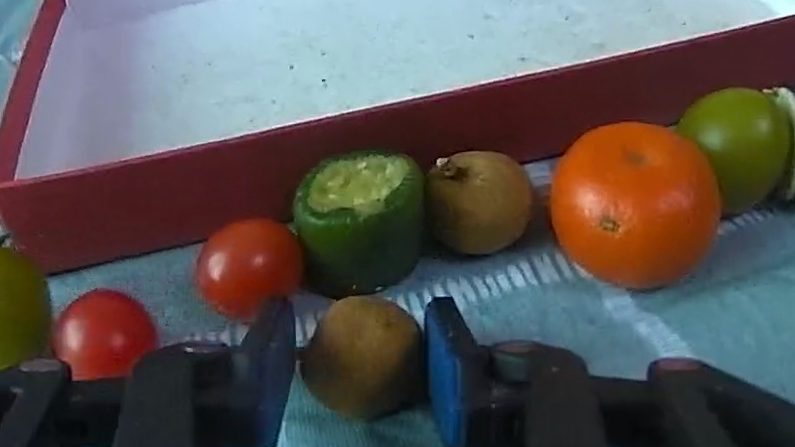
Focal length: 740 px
Which arrow key, left or right, moves a cursor on this image from the yellow-green fruit at [739, 127] toward the red tomato at [247, 261]?
left
Which side of the yellow-green fruit at [739, 127] is the red tomato at [247, 261] on, right or left?
left
Sliding a ruler held flat across the picture from its bottom edge upward, which of the yellow-green fruit at [739, 127] or the red tomato at [247, 261] does the ruler reach first?
the red tomato
